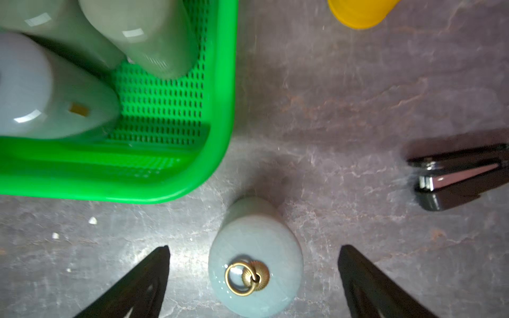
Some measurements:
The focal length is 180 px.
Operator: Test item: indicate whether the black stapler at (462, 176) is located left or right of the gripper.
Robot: right
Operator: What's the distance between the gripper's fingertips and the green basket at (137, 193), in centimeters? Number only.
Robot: 10.0
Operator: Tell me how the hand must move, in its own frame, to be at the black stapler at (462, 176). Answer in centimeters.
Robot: right: 26.2, down: 3.2 and forward: 12.7
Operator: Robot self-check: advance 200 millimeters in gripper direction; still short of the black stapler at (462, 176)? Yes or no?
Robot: no
